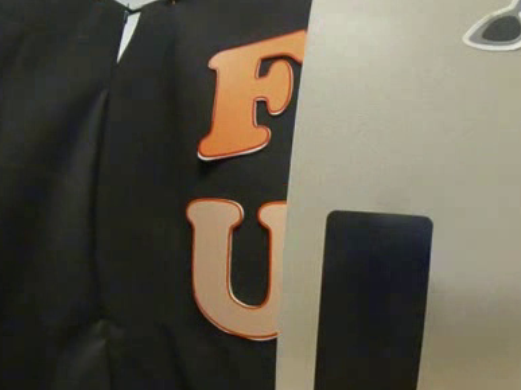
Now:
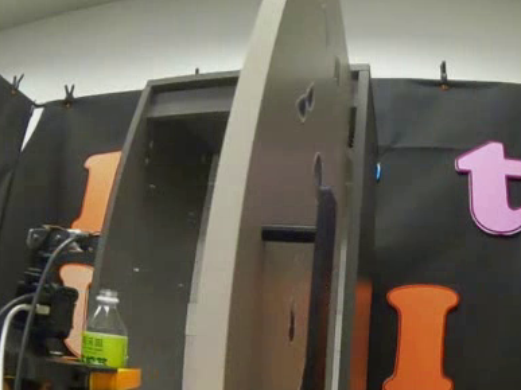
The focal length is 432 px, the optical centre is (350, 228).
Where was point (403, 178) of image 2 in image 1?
out of view
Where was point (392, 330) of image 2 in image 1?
out of view
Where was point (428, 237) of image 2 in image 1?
out of view
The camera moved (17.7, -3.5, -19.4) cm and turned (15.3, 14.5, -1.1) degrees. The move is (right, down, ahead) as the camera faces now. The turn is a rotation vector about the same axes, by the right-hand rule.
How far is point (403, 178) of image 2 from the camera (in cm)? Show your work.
Match in image 1: out of view, so can't triangulate
Depth by eye ≈ 88.4 cm
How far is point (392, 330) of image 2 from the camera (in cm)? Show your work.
Match in image 1: out of view, so can't triangulate
Depth by eye ≈ 78.2 cm
